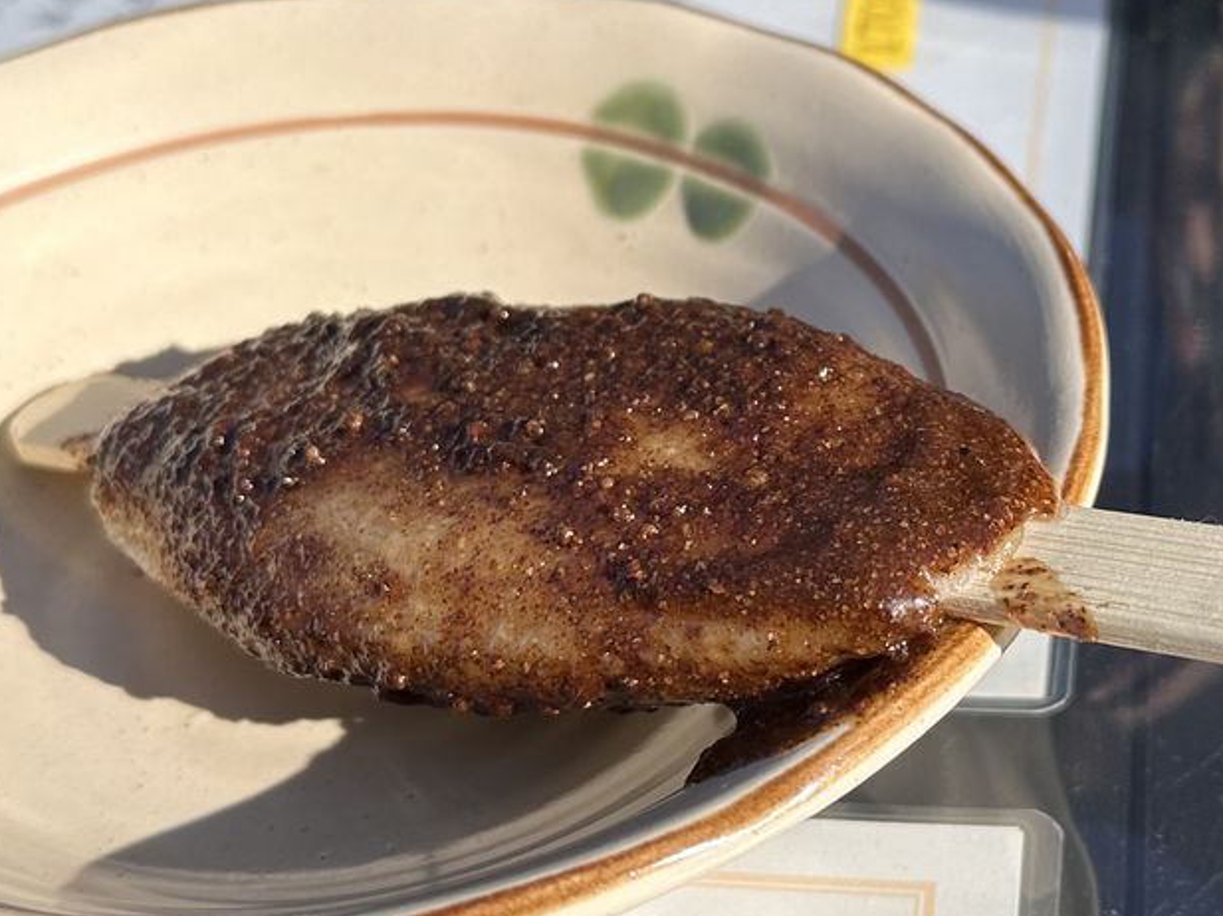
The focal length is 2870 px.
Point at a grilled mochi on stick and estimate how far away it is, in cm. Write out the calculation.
Position in the image: (563, 496)
Edges: (98, 496), (1049, 506)
Size in pixels = √((1049 - 98)² + (506 - 496)²) = 951 px
Physical size ≈ 9.2 cm
Distance from the camera = focal length · physical size / size in pixels = 2870 · 9.2 / 951 = 27.8 cm
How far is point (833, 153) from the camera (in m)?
0.326
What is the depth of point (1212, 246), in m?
0.366
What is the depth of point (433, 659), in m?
0.274
